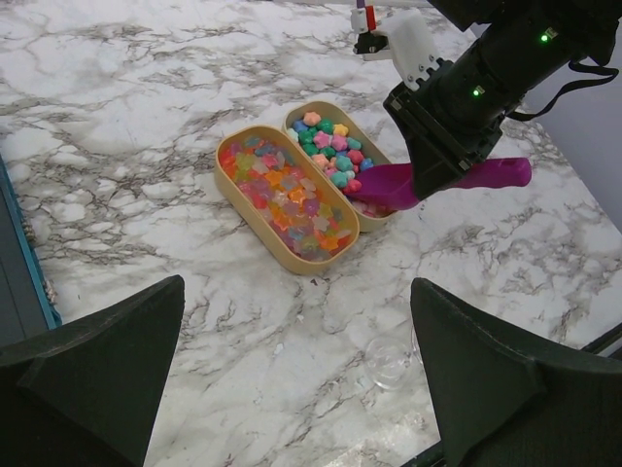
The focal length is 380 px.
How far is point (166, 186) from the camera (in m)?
0.44
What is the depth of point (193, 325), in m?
0.38
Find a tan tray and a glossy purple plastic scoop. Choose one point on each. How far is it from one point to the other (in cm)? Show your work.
Tan tray: pixel (290, 262), depth: about 41.9 cm
Glossy purple plastic scoop: pixel (387, 184), depth: about 45.9 cm
Gap in the image plane: about 14.6 cm
Depth gap = 45.9 - 41.9 = 4.0 cm
Total distance = sqrt(gap in the image plane^2 + depth gap^2) = sqrt(14.6^2 + 4.0^2) = 15.1 cm
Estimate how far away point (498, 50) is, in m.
0.27
